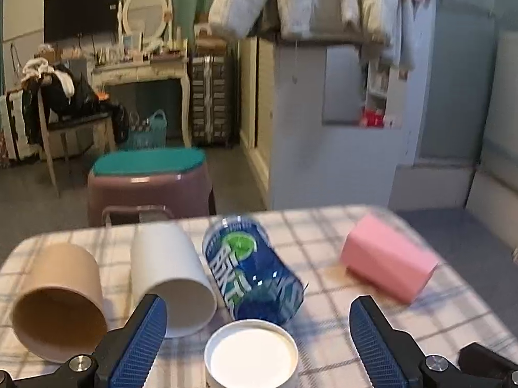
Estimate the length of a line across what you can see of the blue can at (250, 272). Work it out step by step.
Real size ≈ 6.1 cm
Edges: (217, 289), (280, 258)
Size in pixels = √((280 − 217)² + (289 − 258)²) = 70 px
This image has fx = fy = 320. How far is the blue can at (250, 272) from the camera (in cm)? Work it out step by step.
Distance from the camera = focal length × real size ÷ size in pixels = 320 × 6.1 ÷ 70 = 27.9 cm
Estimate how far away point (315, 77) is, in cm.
114.6
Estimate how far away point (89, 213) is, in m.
0.764
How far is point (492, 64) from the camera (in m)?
1.226
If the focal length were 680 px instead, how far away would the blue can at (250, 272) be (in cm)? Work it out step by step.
Distance from the camera = focal length × real size ÷ size in pixels = 680 × 6.1 ÷ 70 = 59.3 cm
